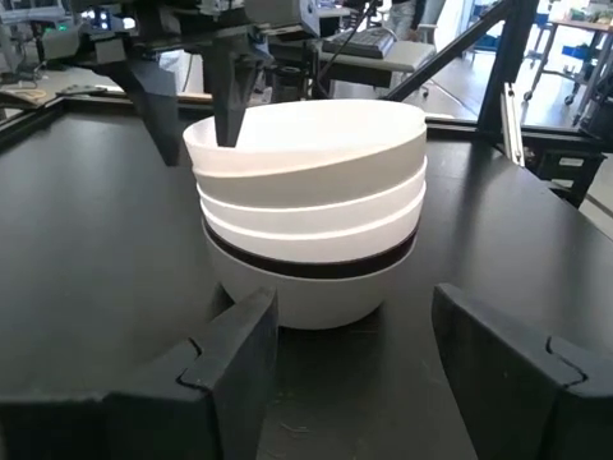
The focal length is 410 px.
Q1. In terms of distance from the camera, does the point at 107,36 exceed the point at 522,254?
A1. Nope

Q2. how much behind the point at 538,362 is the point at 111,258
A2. 29.3 cm

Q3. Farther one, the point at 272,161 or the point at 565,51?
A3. The point at 565,51

